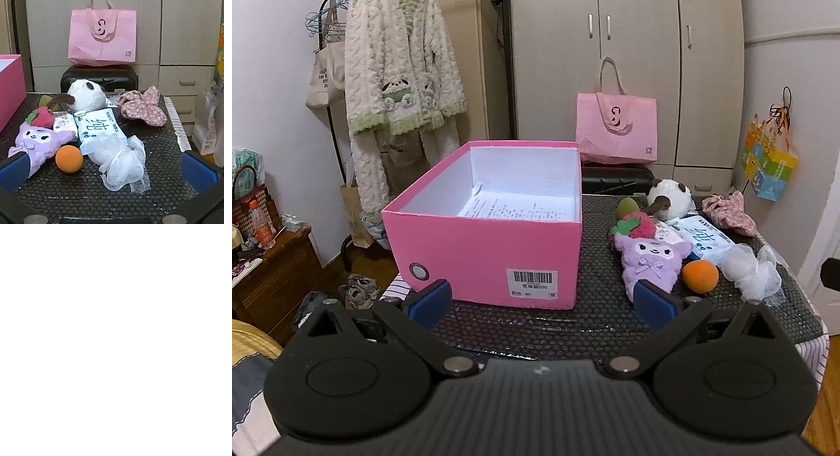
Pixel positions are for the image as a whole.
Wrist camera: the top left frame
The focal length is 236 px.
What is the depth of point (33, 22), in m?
1.135
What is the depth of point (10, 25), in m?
1.264
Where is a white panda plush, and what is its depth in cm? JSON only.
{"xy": [86, 96], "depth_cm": 45.1}
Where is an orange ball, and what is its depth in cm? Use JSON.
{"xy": [69, 158], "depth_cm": 32.2}
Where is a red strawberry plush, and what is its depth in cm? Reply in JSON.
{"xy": [42, 117], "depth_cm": 39.9}
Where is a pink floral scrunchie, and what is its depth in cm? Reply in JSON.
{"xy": [142, 107], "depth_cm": 42.6}
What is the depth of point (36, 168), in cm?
32.3
